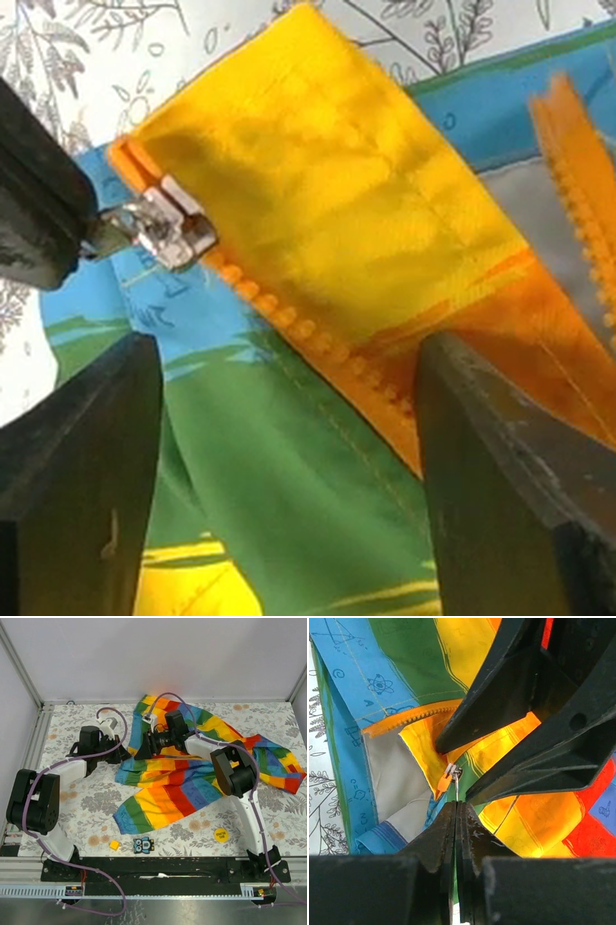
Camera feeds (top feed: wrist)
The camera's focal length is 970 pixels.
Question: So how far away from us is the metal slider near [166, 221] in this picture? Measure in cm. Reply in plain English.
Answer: The metal slider near [166, 221] sits about 13.3 cm away.

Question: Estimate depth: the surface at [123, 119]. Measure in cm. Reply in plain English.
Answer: 26.6 cm from the camera.

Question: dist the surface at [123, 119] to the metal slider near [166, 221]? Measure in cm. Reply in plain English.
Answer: Around 14.3 cm.

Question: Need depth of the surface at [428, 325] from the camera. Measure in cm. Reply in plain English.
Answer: It's 14.7 cm away.

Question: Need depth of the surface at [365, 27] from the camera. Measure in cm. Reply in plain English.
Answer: 22.0 cm, roughly.

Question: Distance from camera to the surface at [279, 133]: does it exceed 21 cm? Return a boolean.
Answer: False

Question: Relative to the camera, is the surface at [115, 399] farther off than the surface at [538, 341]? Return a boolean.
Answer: False

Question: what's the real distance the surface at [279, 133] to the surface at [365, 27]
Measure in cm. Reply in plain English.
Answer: About 9.5 cm apart.

